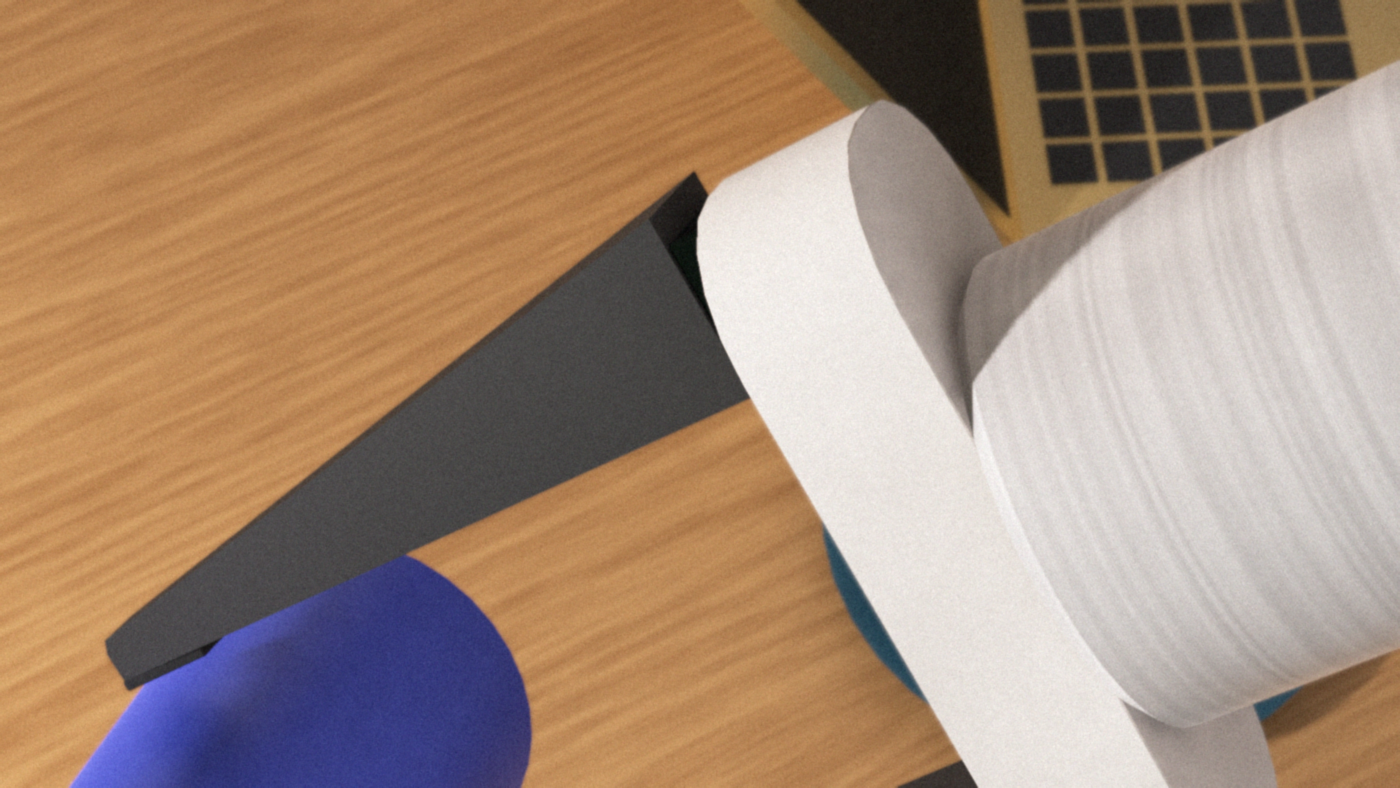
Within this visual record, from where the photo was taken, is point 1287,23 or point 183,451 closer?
point 183,451

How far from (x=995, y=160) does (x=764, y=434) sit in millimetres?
121

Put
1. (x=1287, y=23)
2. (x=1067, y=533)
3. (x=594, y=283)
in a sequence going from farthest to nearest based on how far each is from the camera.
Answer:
1. (x=1287, y=23)
2. (x=594, y=283)
3. (x=1067, y=533)

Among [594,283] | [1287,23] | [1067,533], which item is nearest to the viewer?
[1067,533]

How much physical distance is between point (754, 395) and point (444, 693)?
0.403 feet

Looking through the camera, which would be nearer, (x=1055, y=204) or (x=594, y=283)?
(x=594, y=283)

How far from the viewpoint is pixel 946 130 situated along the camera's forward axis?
2.869ft

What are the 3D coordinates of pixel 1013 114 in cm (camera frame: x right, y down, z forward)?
(10.7, -9.5, 93.4)

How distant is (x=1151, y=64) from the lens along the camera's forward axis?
0.945 metres

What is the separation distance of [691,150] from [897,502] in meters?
0.581

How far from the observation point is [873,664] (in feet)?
2.765

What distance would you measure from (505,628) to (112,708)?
12.1cm

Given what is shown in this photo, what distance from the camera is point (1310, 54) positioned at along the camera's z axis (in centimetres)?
94.8

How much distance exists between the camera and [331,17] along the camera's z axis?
965 millimetres

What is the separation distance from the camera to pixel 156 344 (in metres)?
0.896

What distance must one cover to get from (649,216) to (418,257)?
542 millimetres

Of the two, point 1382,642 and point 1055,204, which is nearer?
point 1382,642

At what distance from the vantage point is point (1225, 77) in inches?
37.11

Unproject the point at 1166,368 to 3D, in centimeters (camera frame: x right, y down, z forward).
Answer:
(5.9, -0.3, 34.5)

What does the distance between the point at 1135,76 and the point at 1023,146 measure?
0.050 m

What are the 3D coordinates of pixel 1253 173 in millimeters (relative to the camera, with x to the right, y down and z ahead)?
(71, -28, 352)

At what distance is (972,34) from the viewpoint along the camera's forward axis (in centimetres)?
93.0

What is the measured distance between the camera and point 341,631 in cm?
46.2
